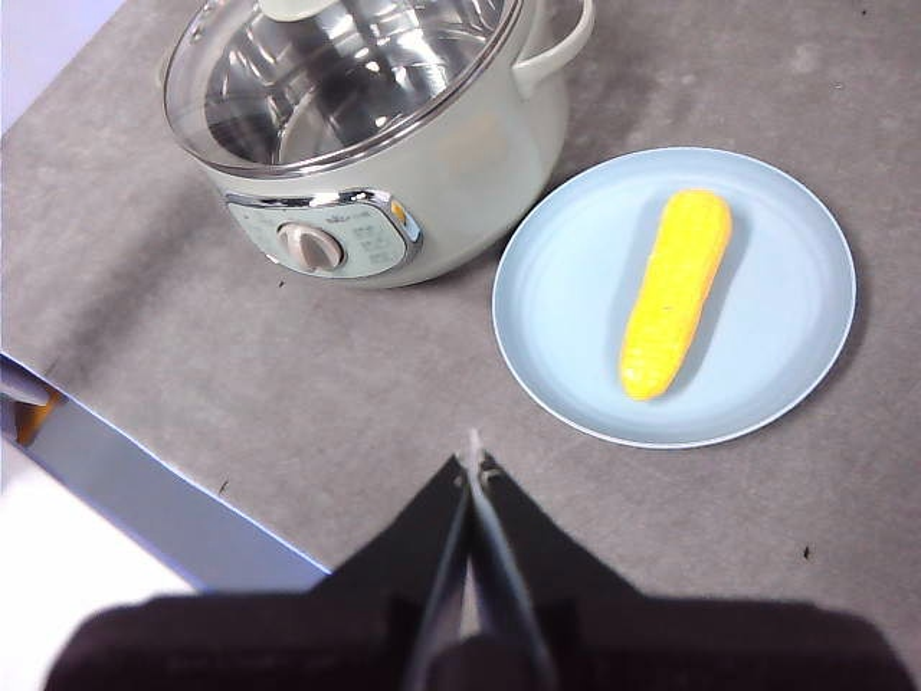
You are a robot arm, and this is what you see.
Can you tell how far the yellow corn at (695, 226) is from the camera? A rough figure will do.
37 centimetres.
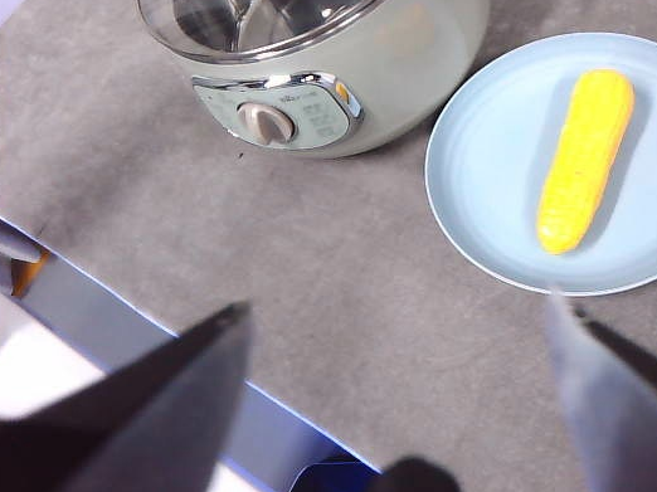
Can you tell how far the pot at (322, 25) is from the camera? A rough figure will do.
33 centimetres.
